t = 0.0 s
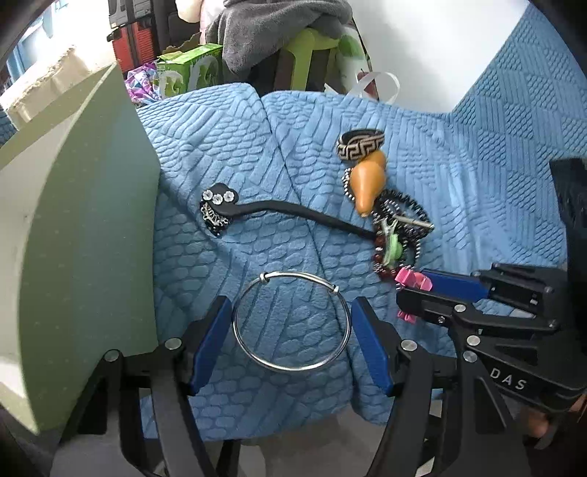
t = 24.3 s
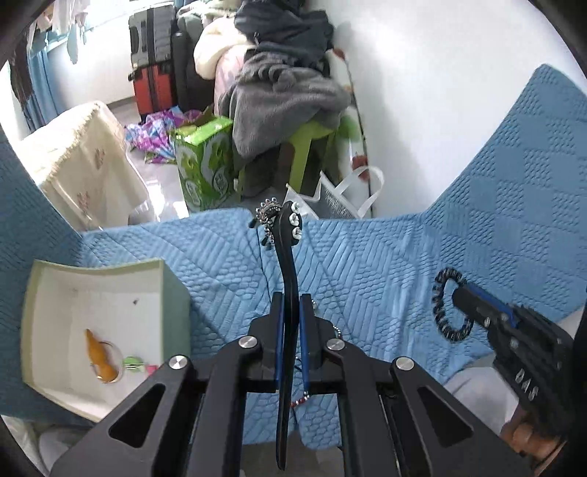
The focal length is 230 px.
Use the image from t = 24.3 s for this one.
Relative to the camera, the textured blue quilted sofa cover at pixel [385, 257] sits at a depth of 0.385 m.
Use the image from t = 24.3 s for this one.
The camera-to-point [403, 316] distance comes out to 0.322 m.
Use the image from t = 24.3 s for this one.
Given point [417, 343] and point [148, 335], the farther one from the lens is point [417, 343].
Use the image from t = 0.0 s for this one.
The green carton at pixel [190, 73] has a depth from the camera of 0.428 m.
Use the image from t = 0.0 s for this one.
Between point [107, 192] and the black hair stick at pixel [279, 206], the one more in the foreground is point [107, 192].
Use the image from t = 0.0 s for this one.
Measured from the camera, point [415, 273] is 0.143 m away.
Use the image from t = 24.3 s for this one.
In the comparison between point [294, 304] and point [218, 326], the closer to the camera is point [294, 304].
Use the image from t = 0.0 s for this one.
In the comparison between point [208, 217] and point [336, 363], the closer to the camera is point [336, 363].
